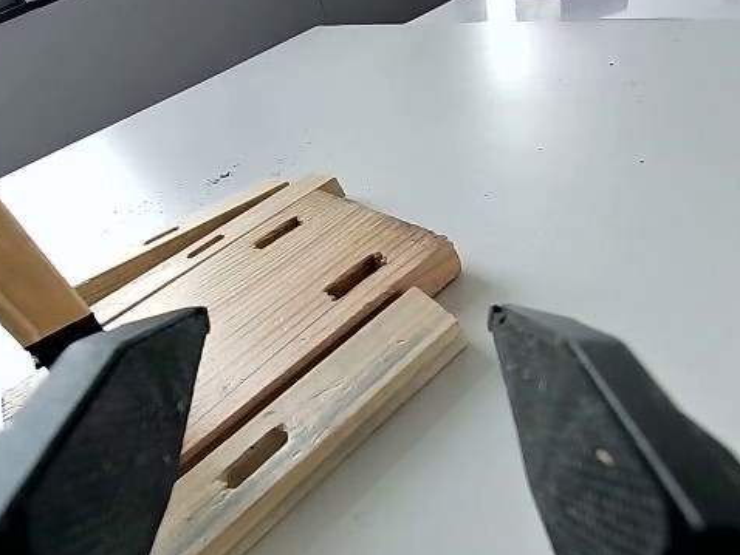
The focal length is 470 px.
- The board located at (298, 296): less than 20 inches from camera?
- Yep.
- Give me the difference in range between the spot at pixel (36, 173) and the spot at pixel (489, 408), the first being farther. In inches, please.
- ~20.1 inches.
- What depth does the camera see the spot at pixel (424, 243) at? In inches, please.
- ~9.8 inches.
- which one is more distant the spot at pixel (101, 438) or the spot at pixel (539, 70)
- The spot at pixel (539, 70).
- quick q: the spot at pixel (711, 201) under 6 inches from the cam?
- Nope.
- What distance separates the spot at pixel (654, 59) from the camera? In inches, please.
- ~15.5 inches.
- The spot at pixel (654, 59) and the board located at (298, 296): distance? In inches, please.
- ~14.1 inches.
